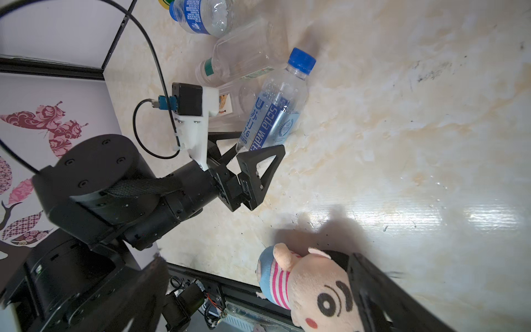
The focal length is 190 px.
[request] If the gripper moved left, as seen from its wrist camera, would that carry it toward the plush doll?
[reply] no
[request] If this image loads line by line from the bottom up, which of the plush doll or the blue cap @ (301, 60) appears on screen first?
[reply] the plush doll
